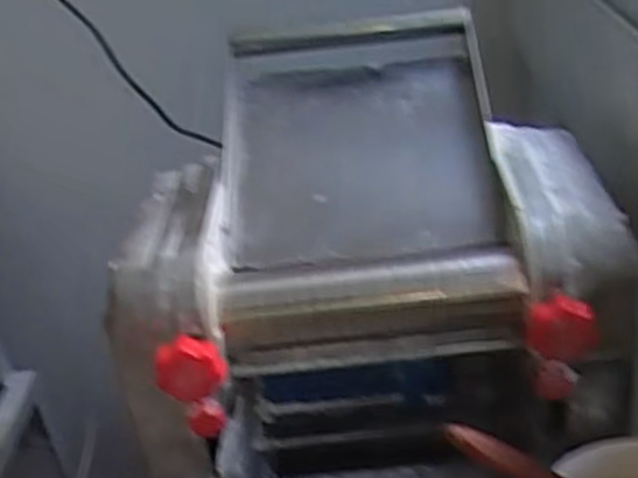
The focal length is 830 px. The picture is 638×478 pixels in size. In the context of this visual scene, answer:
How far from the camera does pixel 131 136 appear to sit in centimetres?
96.7

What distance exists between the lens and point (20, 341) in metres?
1.27

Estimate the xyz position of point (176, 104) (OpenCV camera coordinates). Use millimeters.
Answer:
(-150, -143, 891)

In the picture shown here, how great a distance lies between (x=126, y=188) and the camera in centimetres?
104.4

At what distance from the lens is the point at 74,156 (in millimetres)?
1056

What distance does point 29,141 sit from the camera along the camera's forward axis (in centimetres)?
107.8

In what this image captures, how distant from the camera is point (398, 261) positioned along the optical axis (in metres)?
0.61

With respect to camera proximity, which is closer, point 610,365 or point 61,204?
point 610,365

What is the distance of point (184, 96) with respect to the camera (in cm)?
87.9

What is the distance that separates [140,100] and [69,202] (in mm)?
276

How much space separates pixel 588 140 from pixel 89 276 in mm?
753

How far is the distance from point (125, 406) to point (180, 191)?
2.258ft

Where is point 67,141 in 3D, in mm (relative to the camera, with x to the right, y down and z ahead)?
(-309, -120, 1042)

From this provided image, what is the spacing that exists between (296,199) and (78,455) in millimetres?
766

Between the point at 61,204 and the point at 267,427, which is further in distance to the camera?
the point at 61,204

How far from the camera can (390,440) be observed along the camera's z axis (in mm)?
711

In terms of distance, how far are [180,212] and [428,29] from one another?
0.30 meters

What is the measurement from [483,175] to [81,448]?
0.85 m

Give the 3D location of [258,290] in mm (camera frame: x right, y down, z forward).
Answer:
(-43, 37, 595)

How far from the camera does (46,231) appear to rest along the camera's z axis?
116.9cm

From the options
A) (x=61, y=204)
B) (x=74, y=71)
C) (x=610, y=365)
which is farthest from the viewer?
(x=61, y=204)

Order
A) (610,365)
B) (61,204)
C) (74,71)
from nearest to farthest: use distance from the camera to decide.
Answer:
(610,365), (74,71), (61,204)

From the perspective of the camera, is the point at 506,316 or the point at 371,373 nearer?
the point at 506,316
